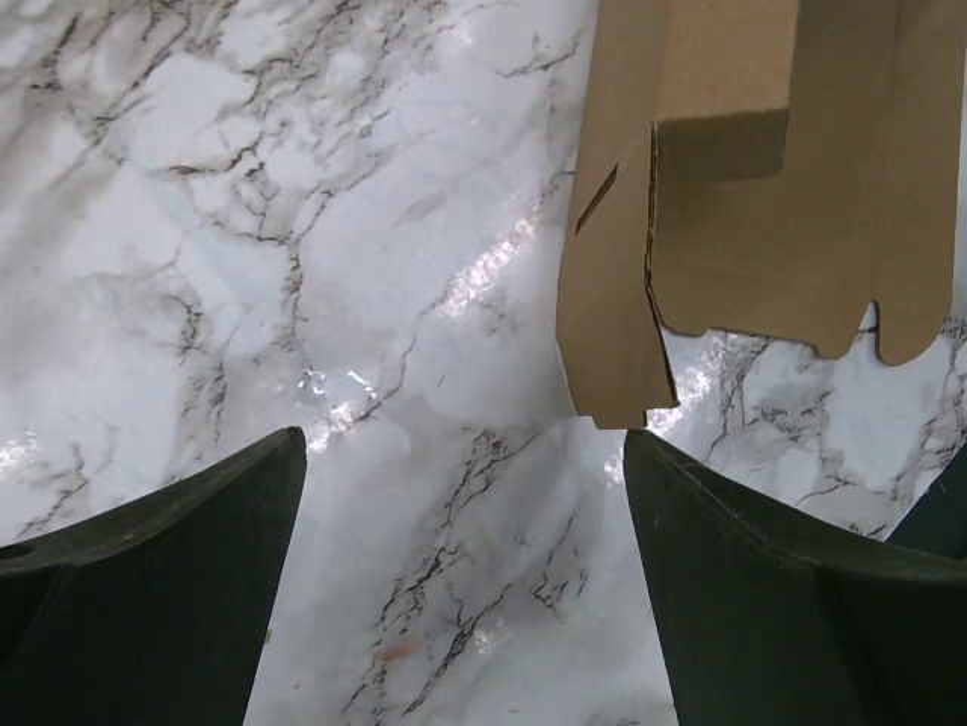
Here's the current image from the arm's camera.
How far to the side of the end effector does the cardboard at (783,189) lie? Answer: Right: 10.7 centimeters
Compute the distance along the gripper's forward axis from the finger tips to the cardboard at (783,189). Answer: 9.4 centimeters
